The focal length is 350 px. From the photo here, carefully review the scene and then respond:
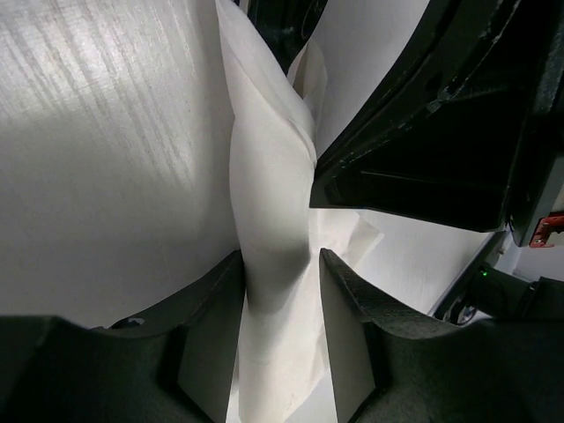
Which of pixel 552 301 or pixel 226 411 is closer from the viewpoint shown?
pixel 226 411

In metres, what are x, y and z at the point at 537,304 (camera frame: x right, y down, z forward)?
(0.310, 0.108, 0.422)

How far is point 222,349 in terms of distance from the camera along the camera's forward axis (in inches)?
3.86

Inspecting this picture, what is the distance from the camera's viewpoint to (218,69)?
0.379 ft

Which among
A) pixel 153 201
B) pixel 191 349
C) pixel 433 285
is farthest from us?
pixel 433 285

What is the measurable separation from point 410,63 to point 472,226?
0.07m

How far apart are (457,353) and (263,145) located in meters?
0.10

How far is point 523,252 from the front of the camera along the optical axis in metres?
0.71

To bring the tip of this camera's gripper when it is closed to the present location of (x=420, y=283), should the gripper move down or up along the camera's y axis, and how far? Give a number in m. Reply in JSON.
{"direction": "down", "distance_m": 0.048}

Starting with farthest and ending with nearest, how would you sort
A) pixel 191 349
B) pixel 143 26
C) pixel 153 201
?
1. pixel 153 201
2. pixel 143 26
3. pixel 191 349

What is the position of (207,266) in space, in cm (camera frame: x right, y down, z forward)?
(-3.2, 2.0, 14.3)

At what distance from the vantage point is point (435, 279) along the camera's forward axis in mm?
375

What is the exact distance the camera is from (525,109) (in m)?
0.09

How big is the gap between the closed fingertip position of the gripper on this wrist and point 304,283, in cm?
4.2

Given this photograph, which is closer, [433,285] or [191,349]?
[191,349]

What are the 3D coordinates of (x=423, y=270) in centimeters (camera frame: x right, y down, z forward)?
(13.3, 5.2, 33.2)

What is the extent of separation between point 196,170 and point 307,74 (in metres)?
0.06

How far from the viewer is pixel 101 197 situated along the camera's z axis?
10.4 cm

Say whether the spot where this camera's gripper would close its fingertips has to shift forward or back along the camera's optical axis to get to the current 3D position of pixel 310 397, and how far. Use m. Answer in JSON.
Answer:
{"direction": "forward", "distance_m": 0.109}

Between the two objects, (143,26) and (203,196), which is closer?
(143,26)

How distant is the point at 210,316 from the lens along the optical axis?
0.08 meters

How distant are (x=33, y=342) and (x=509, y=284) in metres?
0.54

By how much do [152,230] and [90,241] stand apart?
2.0 cm

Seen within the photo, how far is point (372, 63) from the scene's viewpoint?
0.17 m

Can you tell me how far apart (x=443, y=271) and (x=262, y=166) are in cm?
32.5

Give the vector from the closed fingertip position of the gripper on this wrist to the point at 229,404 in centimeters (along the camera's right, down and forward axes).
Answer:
(-2.9, 8.5, 3.7)

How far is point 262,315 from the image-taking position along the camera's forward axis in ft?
0.51
